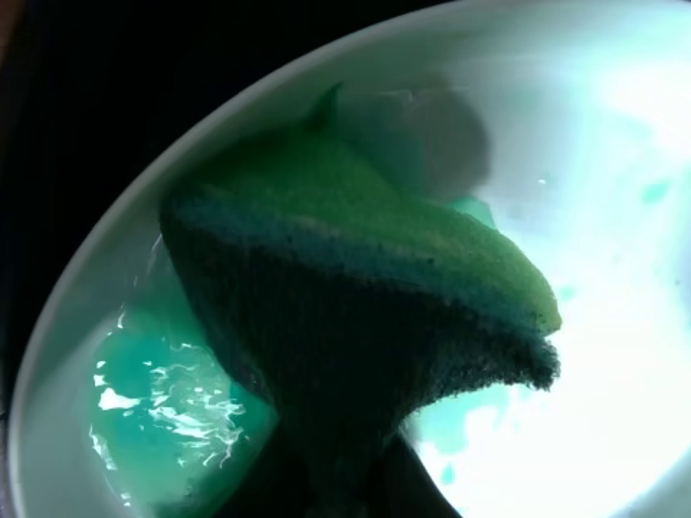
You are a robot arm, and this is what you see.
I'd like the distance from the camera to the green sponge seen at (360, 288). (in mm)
Approx. 74 mm.
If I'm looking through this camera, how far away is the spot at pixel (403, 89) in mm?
Approx. 84 mm.
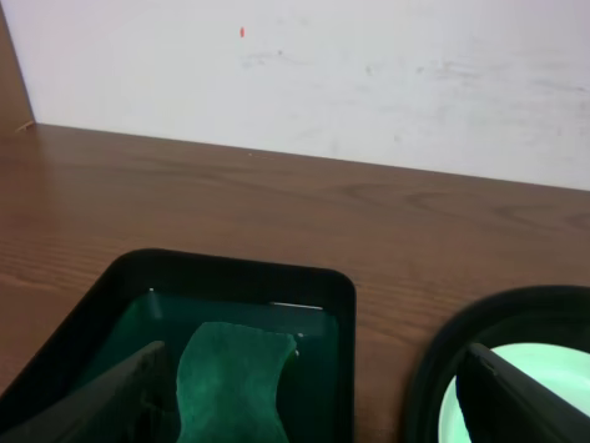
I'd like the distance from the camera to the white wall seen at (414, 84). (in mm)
Approx. 549 mm.
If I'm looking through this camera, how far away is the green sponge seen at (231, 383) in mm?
Approx. 242 mm.
